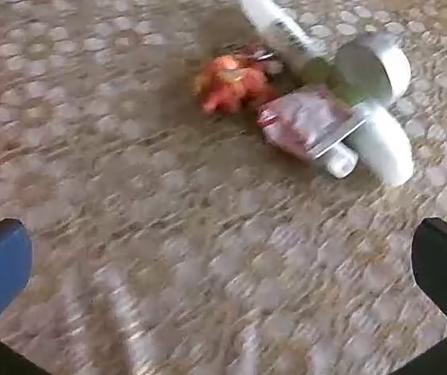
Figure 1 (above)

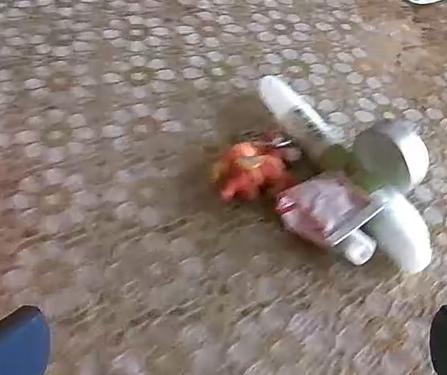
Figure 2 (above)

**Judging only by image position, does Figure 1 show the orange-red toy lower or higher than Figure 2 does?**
higher

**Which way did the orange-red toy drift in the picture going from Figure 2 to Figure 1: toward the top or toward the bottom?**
toward the top

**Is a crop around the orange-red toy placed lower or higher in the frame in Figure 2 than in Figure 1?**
lower

